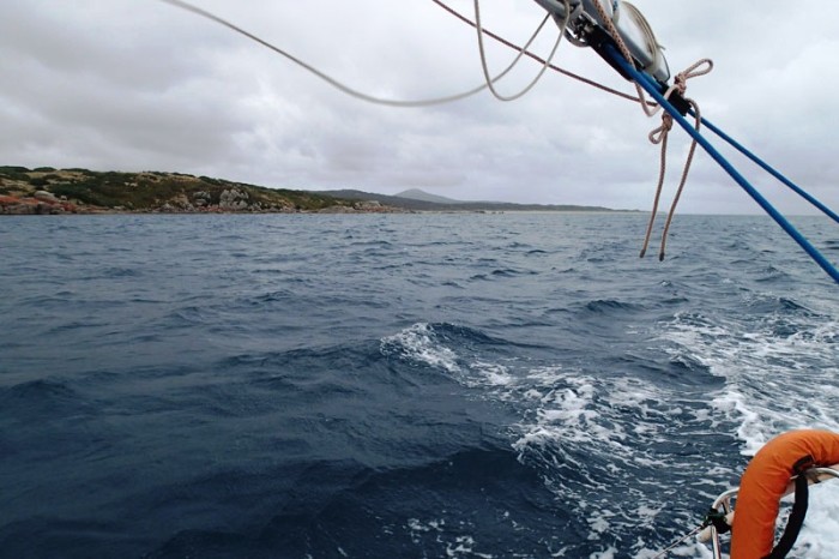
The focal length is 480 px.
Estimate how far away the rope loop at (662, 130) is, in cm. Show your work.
Endpoints: (671, 116), (652, 144)
Real span ≈ 25.5 cm
Span in the image = sqrt((671 - 652)^2 + (144 - 116)^2) = 34 px
Depth = focal length * real span / span in the image = 480 * 25.5 / 34 = 360.0 cm
